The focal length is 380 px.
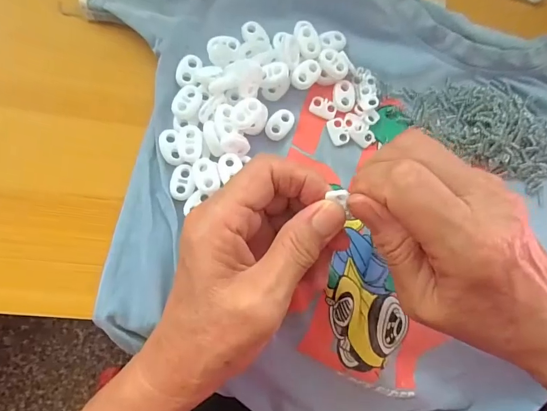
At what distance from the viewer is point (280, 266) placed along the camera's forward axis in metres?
0.178

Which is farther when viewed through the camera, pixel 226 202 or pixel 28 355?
pixel 28 355

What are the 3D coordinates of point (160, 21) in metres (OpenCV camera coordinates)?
(-0.073, -0.119, 0.244)

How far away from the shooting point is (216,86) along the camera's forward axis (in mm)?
236

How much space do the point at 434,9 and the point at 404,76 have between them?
0.050 meters

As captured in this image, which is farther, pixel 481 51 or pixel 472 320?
pixel 481 51

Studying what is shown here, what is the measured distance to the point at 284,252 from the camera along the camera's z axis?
182mm

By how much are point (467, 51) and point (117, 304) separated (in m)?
0.292

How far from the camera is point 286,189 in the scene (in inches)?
7.53

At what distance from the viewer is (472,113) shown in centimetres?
27.5

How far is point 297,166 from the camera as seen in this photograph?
0.620 ft

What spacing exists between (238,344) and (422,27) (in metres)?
0.242

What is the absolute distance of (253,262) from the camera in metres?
0.188

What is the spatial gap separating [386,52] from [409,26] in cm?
2.4

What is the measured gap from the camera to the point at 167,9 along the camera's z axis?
0.806 feet

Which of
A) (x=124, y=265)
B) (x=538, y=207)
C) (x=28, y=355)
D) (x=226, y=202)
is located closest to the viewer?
(x=226, y=202)

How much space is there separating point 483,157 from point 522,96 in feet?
0.194

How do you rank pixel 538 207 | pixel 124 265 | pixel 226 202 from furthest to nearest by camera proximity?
pixel 538 207
pixel 124 265
pixel 226 202

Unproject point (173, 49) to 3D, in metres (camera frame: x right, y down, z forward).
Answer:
(-0.065, -0.101, 0.245)

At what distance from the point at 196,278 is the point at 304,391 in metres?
0.134

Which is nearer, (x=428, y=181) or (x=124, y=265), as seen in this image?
(x=428, y=181)

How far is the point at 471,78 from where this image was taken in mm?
284

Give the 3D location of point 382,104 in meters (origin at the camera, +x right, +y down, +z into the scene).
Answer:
(0.078, -0.073, 0.272)
